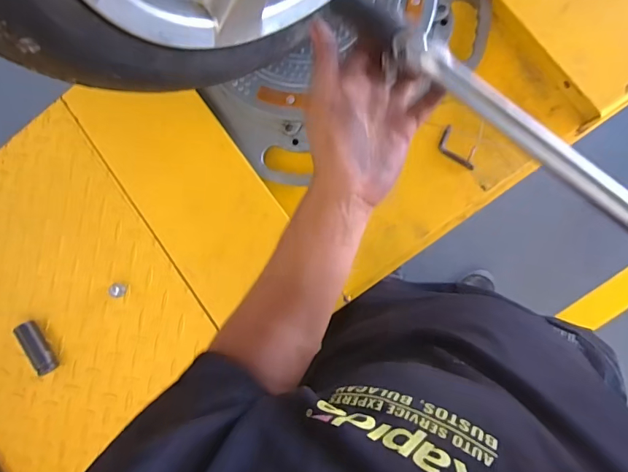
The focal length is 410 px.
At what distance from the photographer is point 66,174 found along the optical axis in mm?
594

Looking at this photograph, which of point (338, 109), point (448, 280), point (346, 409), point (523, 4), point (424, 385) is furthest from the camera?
point (448, 280)

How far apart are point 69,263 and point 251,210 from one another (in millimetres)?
279

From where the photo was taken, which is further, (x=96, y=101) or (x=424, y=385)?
(x=96, y=101)

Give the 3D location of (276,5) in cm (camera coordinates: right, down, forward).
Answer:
(-3.8, -23.6, 42.3)

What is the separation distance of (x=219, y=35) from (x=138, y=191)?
283mm

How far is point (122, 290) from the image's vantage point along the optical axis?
56.8 centimetres

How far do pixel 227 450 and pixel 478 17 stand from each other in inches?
23.10

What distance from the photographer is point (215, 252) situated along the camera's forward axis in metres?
0.578

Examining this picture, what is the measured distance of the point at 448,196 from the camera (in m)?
0.581

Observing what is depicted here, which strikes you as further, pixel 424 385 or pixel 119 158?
pixel 119 158

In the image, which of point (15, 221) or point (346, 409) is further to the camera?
point (15, 221)

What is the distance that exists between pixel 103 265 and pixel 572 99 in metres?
0.678

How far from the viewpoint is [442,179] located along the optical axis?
0.581m

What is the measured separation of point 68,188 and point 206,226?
21.4 cm

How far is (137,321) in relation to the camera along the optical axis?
57.6 centimetres

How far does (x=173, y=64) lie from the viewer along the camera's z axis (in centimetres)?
37.7

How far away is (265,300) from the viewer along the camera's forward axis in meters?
0.368

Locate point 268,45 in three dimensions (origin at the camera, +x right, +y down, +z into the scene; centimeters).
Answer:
(-4.9, -20.5, 44.3)

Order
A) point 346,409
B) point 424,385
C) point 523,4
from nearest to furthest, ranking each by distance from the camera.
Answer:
point 346,409, point 424,385, point 523,4

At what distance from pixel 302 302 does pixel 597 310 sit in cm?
128.5

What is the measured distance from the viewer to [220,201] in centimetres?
58.6

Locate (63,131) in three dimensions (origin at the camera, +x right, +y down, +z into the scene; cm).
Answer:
(-36.8, -15.3, 59.0)
